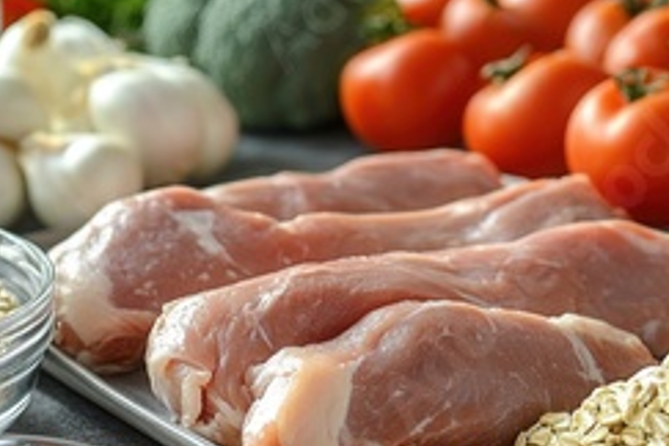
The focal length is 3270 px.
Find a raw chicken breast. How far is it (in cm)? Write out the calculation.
Location: (257, 243)
Endpoints: (59, 287), (598, 194)
Span in the image = sqrt((598 - 59)**2 + (287 - 194)**2) = 547 px
True span ~ 19.2 cm
Depth = focal length * true span / span in the image = 3270 * 19.2 / 547 = 114.8 cm
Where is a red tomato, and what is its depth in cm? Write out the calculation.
Location: (408, 92)
Endpoints: (345, 117), (474, 64)
Span in the image = sqrt((474 - 345)**2 + (117 - 64)**2) = 139 px
True span ~ 5.8 cm
Depth = focal length * true span / span in the image = 3270 * 5.8 / 139 = 136.4 cm
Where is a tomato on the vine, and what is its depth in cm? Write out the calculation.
Location: (527, 111)
Endpoints: (488, 158), (576, 56)
Span in the image = sqrt((576 - 488)**2 + (158 - 56)**2) = 135 px
True span ~ 5.4 cm
Depth = focal length * true span / span in the image = 3270 * 5.4 / 135 = 130.8 cm
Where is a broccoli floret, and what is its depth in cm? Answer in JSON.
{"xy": [271, 26], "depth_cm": 138.6}
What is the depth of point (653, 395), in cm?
104.4
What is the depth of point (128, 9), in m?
1.493
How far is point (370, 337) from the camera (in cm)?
105.5
